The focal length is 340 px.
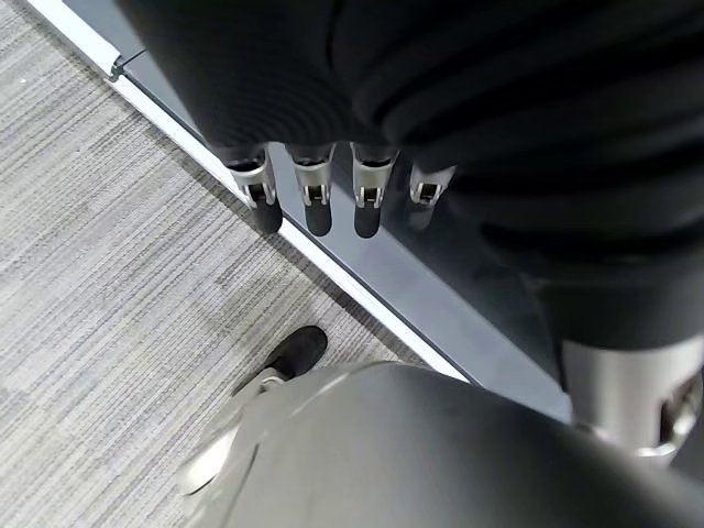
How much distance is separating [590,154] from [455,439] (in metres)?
0.06

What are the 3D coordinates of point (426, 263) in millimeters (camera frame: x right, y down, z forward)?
(99, -30, 509)

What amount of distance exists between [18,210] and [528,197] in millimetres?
771

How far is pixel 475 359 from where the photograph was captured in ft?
1.66

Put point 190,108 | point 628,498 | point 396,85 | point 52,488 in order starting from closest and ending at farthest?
point 628,498, point 396,85, point 190,108, point 52,488

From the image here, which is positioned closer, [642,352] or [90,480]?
[642,352]

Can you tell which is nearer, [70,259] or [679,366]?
[679,366]

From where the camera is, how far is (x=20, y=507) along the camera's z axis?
1.660 feet

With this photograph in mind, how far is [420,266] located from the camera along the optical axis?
50.7 centimetres

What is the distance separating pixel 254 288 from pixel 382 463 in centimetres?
56.4

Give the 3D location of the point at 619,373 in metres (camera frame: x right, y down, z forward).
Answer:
(0.050, 0.017, 0.066)

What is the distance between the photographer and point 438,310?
0.50 m

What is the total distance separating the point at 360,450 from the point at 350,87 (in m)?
0.08

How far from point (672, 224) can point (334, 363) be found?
1.918ft

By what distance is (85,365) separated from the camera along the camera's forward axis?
21.46 inches

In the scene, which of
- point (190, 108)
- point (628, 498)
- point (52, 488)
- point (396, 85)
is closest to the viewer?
point (628, 498)

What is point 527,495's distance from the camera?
5.4 centimetres

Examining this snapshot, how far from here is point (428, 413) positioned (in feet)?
0.27

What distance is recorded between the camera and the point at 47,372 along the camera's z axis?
534mm

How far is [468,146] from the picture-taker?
0.07 meters

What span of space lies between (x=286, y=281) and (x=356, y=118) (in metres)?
0.55

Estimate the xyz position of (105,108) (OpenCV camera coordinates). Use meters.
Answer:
(-0.446, -0.307, 0.599)

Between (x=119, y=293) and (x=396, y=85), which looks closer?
(x=396, y=85)
